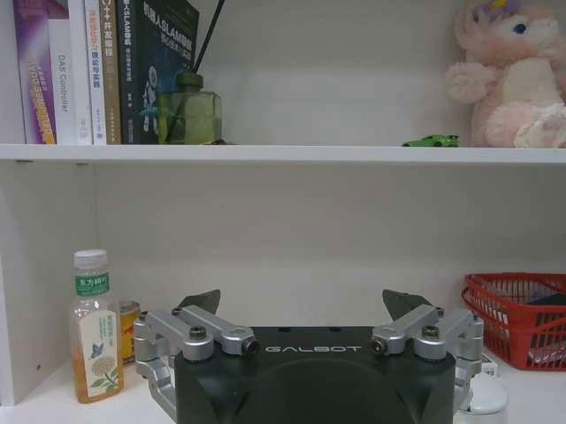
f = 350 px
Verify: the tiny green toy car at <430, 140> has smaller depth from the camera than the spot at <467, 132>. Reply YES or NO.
YES
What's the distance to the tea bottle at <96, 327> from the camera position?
Approximately 18.3 inches
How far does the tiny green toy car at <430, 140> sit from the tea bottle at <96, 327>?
Approximately 21.0 inches
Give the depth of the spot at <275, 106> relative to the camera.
Approximately 25.9 inches
